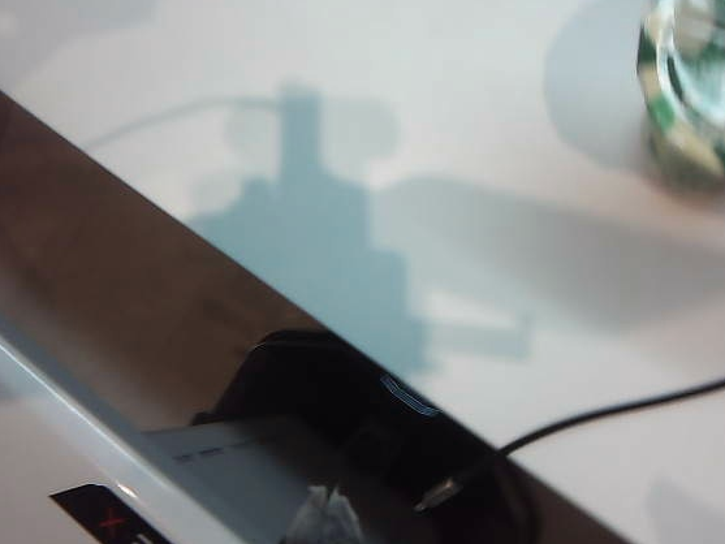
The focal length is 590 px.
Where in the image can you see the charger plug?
[432,495]

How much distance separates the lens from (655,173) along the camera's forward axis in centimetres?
26.5

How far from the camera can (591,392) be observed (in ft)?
0.861

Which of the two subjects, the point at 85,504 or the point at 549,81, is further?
the point at 85,504

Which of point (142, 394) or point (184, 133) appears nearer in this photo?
point (184, 133)

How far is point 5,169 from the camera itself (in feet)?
4.282

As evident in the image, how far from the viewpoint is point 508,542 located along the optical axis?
0.890 m

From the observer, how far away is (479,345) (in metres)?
0.279

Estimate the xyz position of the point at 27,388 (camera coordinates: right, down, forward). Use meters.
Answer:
(-0.193, 0.067, 0.348)

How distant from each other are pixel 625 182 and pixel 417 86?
0.112 m

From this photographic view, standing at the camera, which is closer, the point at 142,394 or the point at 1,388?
the point at 1,388

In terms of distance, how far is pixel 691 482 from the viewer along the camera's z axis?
0.810 ft

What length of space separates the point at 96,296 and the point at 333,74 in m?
1.050

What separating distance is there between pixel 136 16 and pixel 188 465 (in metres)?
0.399

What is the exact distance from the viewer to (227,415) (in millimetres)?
979

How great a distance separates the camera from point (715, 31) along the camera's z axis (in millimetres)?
179

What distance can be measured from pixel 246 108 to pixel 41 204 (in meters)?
1.124

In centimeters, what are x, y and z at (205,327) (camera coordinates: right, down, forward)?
(-30.1, 10.6, 114.0)
